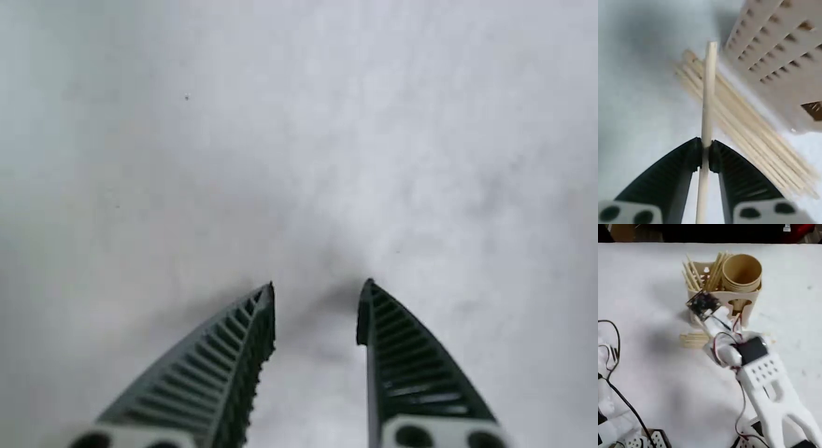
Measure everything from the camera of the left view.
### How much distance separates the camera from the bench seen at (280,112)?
5.0 inches

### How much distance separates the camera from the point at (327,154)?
5.0 inches

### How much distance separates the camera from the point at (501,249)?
4.9 inches

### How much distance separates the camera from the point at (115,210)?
5.3 inches

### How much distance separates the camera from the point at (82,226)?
5.3 inches

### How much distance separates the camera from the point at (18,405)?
5.5 inches

